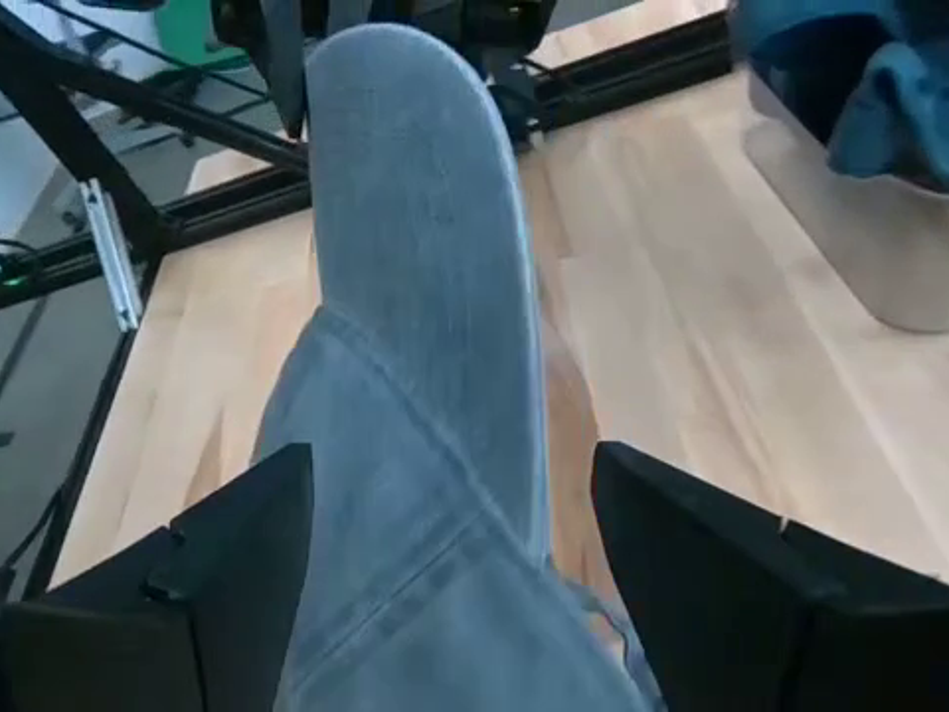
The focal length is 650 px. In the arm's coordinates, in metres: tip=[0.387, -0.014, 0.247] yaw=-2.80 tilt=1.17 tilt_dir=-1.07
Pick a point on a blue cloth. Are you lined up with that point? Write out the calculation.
Blue cloth: pixel (894, 72)
Spot straight below the gripper: below the picture
Error right in the picture ≈ 0.192 m
Error up in the picture ≈ 0.236 m
Picture right, in the arm's axes = (cos(yaw), sin(yaw)) = (cos(-2.80), sin(-2.80)) = (-0.942, -0.335)
Picture up, in the arm's axes = (-sin(yaw), cos(yaw)) = (0.335, -0.942)
Move = error right * picture right + error up * picture up = 0.192 * (-0.942, -0.335) + 0.236 * (0.335, -0.942) = (-0.102, -0.287) m
New position = tip + move = (0.387, -0.014) + (-0.102, -0.287) = (0.285, -0.301) m
Length of the move = sqrt((-0.102)^2 + (-0.287)^2) = 0.305 m
Lined up (within 0.02 m)? 0.305 >= 0.02, so no
